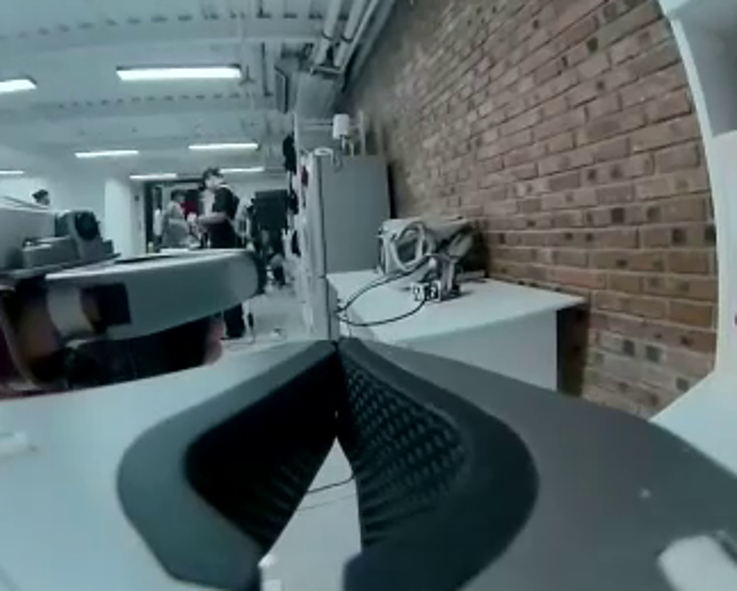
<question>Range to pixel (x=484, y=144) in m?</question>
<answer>1.29 m</answer>
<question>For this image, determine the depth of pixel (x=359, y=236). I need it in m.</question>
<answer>2.32 m</answer>
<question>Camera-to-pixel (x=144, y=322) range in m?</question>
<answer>0.14 m</answer>
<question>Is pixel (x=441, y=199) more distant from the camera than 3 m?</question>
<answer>no</answer>
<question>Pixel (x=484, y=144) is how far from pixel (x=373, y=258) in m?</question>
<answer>1.23 m</answer>
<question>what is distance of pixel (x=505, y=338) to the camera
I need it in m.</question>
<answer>0.94 m</answer>
